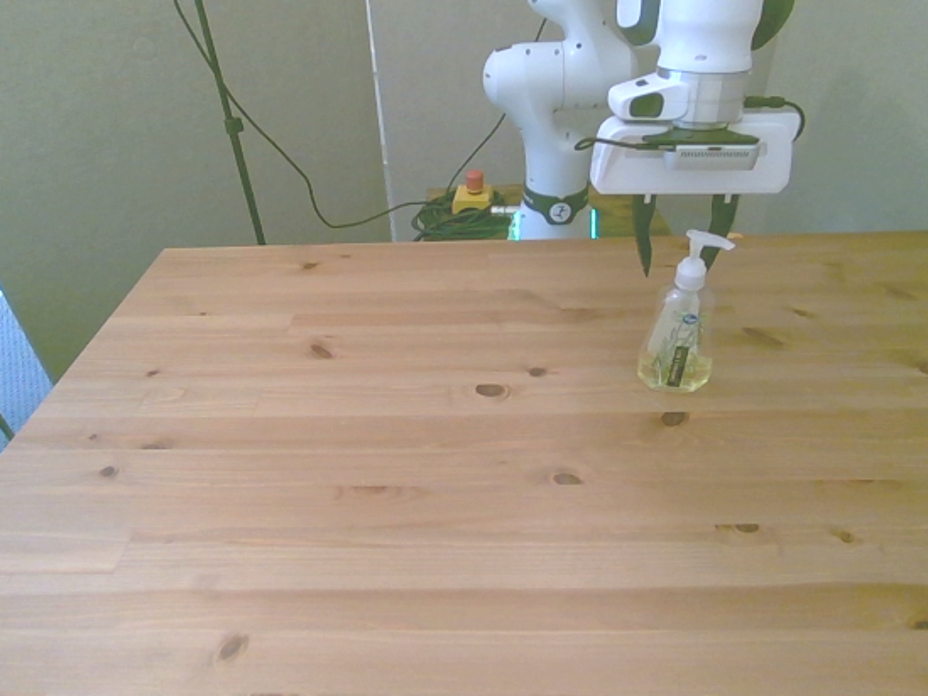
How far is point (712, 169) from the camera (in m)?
0.67
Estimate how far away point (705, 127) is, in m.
0.64
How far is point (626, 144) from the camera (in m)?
0.67
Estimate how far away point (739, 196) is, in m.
0.69
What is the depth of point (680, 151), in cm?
66.7
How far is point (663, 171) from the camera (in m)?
0.67
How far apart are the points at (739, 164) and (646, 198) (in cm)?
9.4
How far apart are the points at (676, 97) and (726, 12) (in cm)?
7.9
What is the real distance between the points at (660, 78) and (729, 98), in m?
0.07
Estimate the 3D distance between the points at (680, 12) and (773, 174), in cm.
19.1
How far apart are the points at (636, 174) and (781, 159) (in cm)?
14.2
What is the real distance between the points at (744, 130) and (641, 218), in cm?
12.9
